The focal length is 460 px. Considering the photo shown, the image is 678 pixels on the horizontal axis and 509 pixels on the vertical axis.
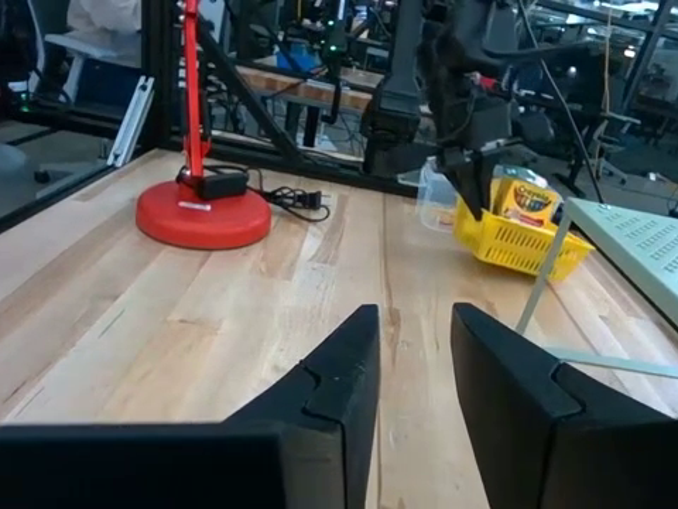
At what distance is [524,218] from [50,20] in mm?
772

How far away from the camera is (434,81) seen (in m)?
0.490

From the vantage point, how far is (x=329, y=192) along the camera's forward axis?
0.713m

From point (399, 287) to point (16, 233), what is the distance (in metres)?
0.376

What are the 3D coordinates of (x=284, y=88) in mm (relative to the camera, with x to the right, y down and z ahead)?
(-197, -613, 1719)

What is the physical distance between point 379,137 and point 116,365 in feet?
1.715

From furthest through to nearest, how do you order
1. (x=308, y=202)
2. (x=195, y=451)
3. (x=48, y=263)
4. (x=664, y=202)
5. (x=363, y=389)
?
1. (x=664, y=202)
2. (x=308, y=202)
3. (x=48, y=263)
4. (x=363, y=389)
5. (x=195, y=451)

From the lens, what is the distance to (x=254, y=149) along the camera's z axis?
2.588 ft

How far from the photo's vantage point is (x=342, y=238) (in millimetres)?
581

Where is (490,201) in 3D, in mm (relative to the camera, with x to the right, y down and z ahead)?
(174, -61, 513)

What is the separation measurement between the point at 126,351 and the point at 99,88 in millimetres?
616

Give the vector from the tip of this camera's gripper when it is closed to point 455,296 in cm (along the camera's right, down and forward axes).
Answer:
(10.7, 2.8, 39.0)

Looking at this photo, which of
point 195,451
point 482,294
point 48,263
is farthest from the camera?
point 482,294

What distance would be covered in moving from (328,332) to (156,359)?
13.7cm

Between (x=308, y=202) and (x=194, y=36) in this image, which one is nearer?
(x=194, y=36)

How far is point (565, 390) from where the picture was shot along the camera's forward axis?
6.3 centimetres

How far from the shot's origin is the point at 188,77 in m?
0.539

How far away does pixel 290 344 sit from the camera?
1.265ft

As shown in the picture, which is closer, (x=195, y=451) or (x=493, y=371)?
(x=195, y=451)

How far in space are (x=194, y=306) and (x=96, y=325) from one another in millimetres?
74

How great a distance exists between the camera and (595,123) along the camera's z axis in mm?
4070

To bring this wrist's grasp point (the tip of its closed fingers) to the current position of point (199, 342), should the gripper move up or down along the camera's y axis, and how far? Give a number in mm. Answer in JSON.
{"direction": "down", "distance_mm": 51}

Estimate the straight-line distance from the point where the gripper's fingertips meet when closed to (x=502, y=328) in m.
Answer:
0.023

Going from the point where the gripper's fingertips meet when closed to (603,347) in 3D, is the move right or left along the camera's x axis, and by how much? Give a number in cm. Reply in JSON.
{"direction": "right", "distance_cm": 25.6}

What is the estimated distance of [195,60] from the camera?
547 millimetres

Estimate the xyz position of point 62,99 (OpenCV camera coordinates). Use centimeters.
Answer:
(-44.9, -25.3, 79.1)

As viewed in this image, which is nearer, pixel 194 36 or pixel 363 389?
pixel 363 389
